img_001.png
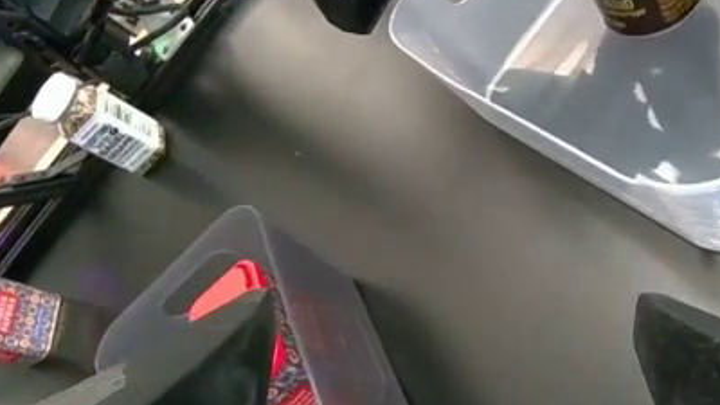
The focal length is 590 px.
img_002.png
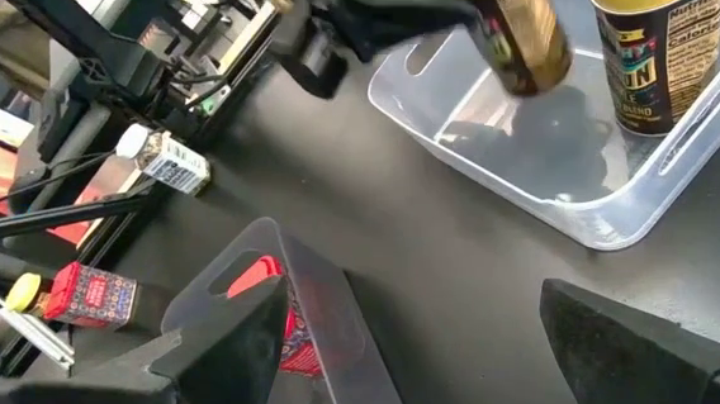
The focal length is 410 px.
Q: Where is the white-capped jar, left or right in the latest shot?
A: left
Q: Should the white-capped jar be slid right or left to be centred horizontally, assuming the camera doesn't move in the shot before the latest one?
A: right
